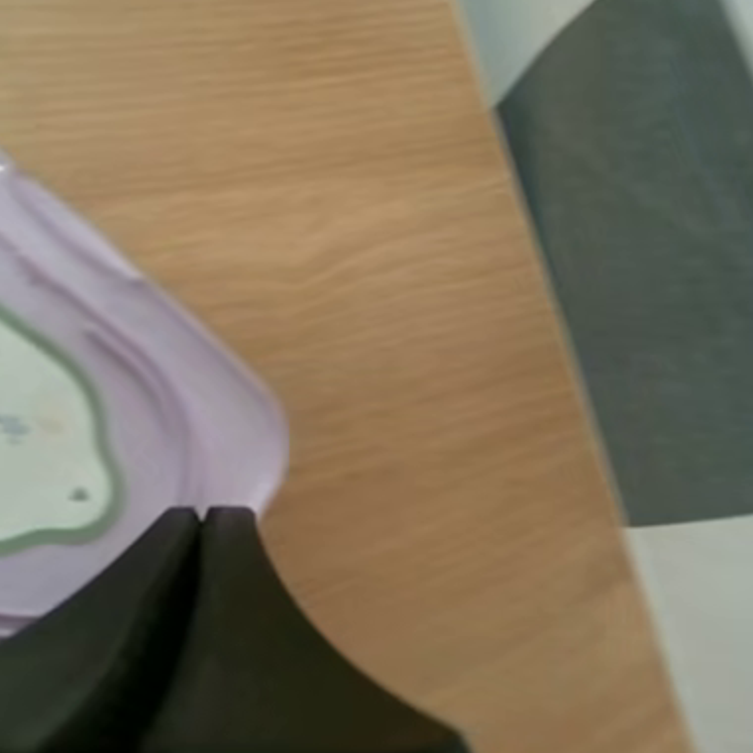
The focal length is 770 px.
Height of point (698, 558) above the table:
17 mm.
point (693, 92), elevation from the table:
59 mm.
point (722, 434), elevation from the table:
35 mm.
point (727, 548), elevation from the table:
26 mm.
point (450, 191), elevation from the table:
0 mm.
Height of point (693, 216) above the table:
47 mm.
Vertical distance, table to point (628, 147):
38 mm.
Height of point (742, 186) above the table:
61 mm.
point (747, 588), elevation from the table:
28 mm.
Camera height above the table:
189 mm.
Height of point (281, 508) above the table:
0 mm.
